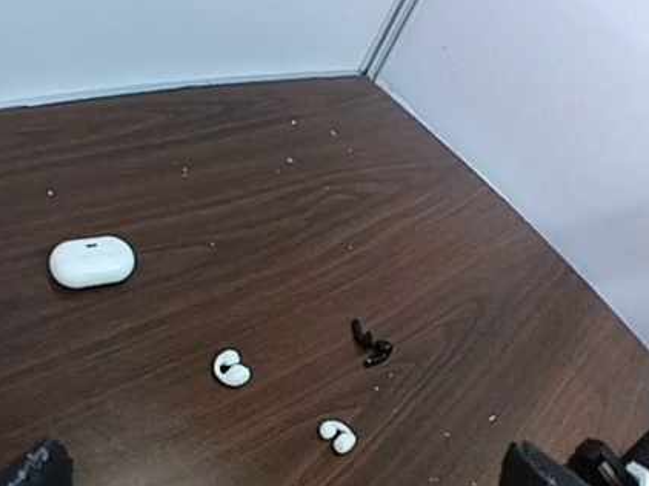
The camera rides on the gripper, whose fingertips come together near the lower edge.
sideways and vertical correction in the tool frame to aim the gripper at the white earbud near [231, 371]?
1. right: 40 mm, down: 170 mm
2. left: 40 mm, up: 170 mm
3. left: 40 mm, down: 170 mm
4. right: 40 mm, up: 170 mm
3
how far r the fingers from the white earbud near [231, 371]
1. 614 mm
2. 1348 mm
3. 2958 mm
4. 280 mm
4
